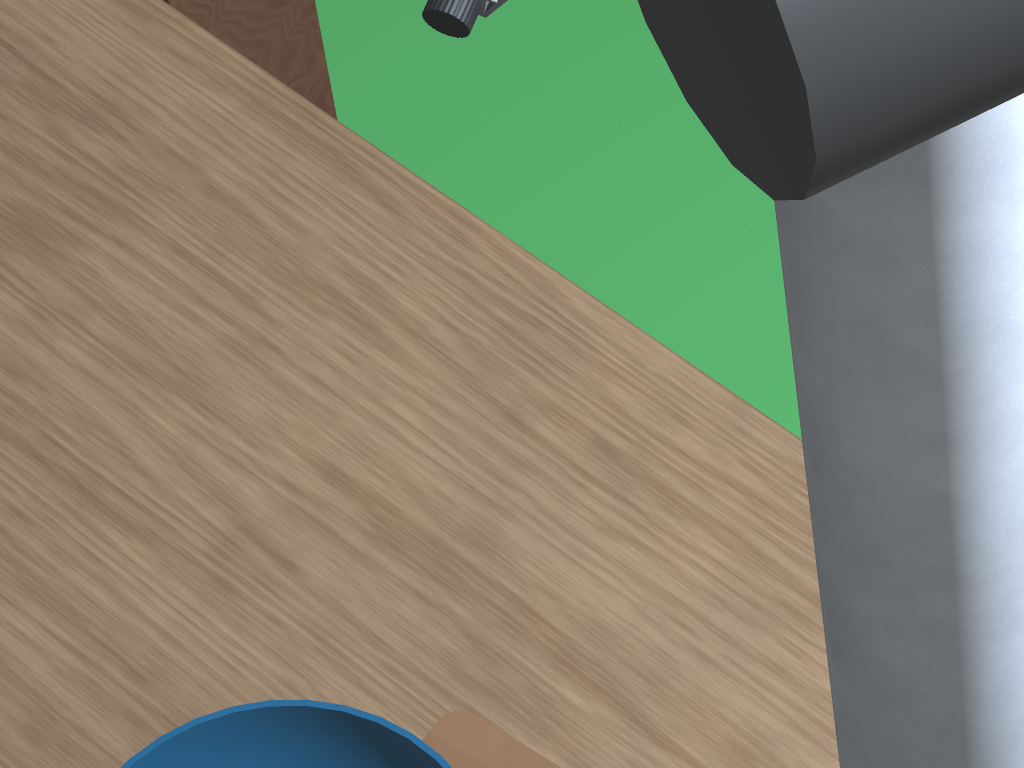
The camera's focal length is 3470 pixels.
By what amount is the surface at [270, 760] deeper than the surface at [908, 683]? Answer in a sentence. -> My estimate is 0.43 m.
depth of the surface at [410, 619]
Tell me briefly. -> Close to 1.59 m.
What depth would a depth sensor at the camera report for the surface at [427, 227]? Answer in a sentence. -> The surface at [427, 227] sits about 1.71 m away.
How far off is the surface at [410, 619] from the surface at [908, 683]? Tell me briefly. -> 0.54 m or so.
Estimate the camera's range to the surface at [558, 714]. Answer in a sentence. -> Its depth is about 1.56 m.
